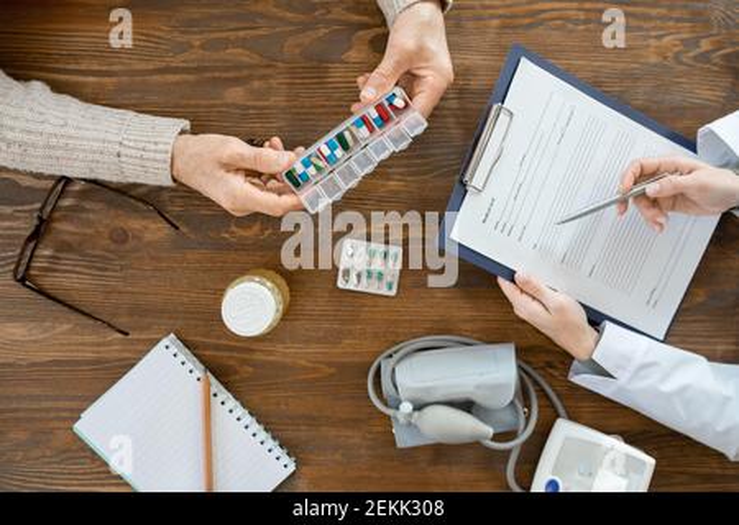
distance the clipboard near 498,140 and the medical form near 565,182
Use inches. 3.4
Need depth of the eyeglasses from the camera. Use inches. 45.8
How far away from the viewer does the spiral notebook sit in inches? 45.4
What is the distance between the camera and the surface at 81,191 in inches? 45.8
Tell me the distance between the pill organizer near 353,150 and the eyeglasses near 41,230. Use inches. 14.2
